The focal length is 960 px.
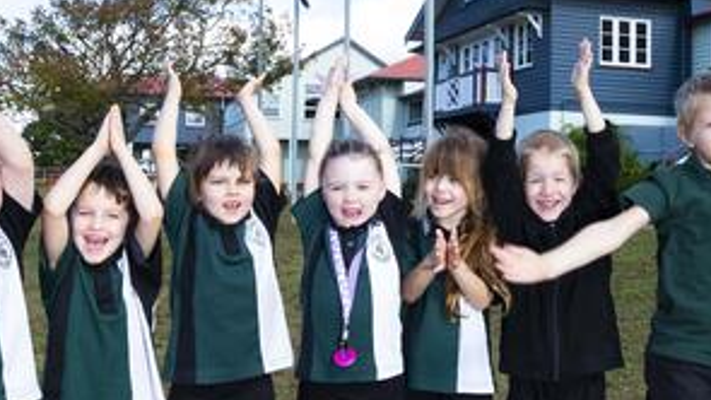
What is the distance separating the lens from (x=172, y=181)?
330 cm

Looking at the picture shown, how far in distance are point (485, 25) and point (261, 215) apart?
2537 centimetres

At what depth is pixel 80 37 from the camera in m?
25.0

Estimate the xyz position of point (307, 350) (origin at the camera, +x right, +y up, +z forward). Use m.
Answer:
(-0.17, -0.53, 3.36)

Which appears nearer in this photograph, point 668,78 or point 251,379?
point 251,379

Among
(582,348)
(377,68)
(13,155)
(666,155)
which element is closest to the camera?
(13,155)

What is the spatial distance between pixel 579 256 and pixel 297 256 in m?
10.8

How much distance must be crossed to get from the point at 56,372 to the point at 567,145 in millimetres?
1904

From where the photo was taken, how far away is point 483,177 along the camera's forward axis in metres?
3.47

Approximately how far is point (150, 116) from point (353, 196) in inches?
987

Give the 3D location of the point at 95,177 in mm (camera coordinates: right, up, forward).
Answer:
(-828, 72, 3026)

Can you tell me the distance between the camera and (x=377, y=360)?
3.27 m

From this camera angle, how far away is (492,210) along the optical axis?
11.5ft

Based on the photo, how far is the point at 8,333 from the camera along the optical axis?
9.00 ft

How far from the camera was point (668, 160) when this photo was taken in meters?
20.7

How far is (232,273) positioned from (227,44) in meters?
23.8

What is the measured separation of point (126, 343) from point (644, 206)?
1765 millimetres

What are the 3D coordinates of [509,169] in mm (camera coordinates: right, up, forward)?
(552, 105, 3512)

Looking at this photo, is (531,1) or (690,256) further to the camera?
(531,1)

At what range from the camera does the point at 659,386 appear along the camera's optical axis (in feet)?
10.8

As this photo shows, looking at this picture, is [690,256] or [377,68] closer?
[690,256]

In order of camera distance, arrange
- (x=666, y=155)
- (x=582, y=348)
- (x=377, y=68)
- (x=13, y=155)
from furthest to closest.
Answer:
(x=377, y=68), (x=666, y=155), (x=582, y=348), (x=13, y=155)

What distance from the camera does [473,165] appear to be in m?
3.43
